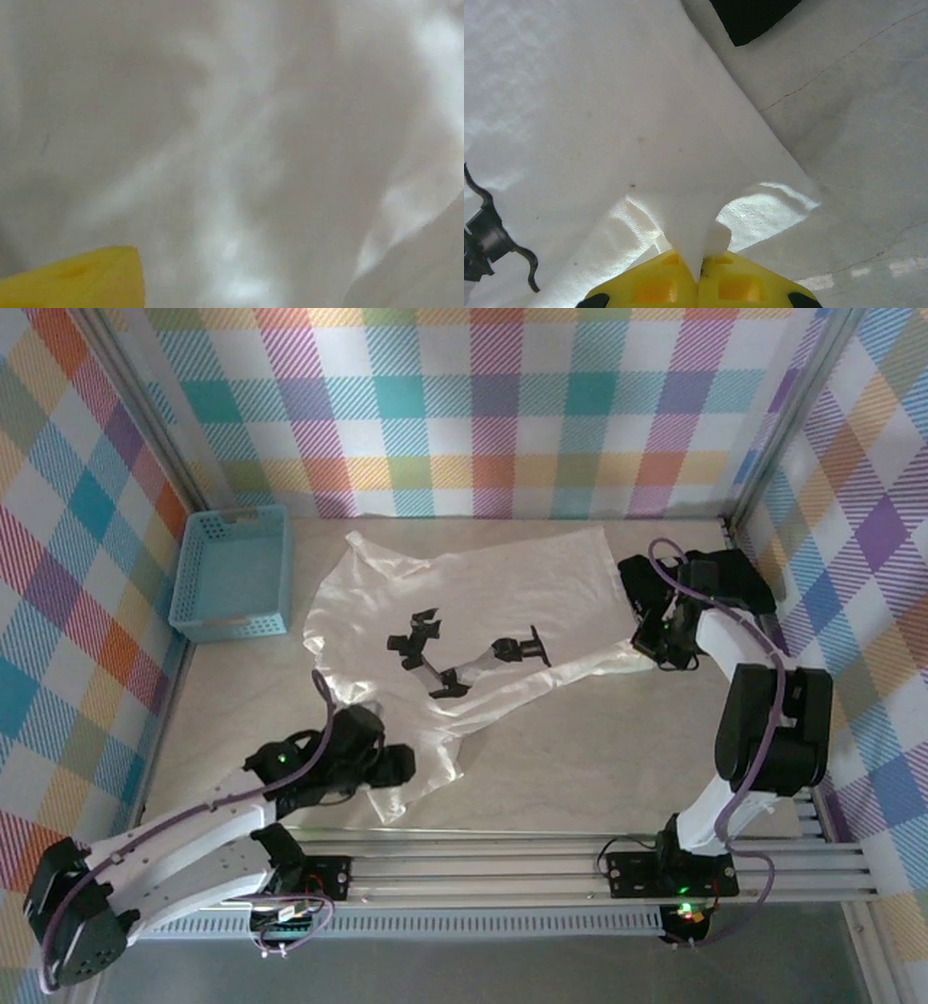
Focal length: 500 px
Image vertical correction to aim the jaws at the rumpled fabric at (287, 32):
up
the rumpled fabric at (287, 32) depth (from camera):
162 mm
